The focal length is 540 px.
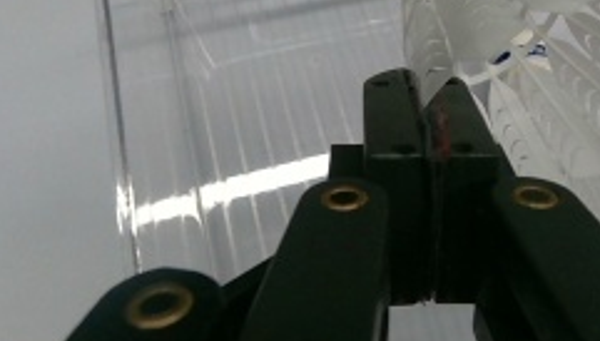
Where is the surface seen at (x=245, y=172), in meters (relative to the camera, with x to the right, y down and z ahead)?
(-0.020, 0.001, 0.208)

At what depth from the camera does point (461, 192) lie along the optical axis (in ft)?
0.276

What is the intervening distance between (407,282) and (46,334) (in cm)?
15.0

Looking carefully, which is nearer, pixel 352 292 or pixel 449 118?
pixel 352 292

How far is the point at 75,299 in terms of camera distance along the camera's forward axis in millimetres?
197

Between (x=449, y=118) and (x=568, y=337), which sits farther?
(x=449, y=118)

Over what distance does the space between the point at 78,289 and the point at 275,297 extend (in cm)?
15.6

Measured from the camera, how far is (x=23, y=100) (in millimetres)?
227

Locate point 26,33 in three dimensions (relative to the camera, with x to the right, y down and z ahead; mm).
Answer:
(-112, -57, 238)

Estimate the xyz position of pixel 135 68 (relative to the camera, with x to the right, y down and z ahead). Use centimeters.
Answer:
(-6.5, -4.2, 22.8)

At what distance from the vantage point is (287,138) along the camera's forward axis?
8.34 inches

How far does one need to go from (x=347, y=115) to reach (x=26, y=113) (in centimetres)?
12.5

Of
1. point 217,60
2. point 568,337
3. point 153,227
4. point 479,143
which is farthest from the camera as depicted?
point 217,60

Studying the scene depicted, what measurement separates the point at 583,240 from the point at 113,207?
175 millimetres

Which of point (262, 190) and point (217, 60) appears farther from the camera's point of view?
point (217, 60)

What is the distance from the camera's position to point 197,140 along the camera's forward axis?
21.5 cm

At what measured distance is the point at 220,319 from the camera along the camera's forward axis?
6.4cm

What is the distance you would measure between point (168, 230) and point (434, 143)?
0.439 ft

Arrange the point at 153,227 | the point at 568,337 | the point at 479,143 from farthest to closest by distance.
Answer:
the point at 153,227
the point at 479,143
the point at 568,337

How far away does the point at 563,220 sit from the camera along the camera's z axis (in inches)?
2.78

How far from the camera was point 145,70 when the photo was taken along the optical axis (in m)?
0.227

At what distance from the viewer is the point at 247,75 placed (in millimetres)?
223

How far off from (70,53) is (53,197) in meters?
0.062
